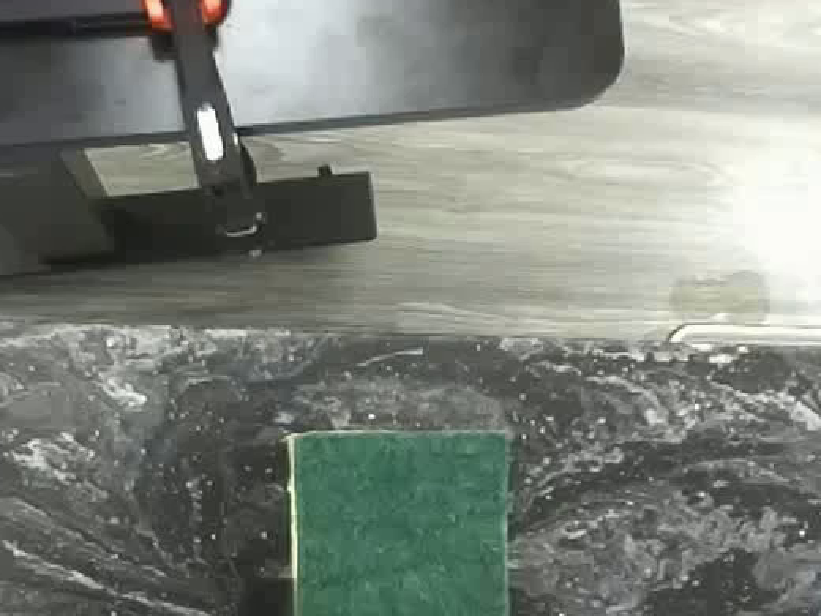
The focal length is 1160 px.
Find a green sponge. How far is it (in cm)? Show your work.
Position in the image: (400, 495)
Opposite edges: (292, 531), (506, 531)
Size in the image = 506 - 292 = 214 px
Real size ≈ 8.0 cm
Depth = focal length · real size / size in the image = 1160 · 8.0 / 214 = 43.4 cm
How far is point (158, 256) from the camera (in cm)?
118.4
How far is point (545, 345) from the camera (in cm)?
45.1
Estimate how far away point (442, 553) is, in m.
0.433
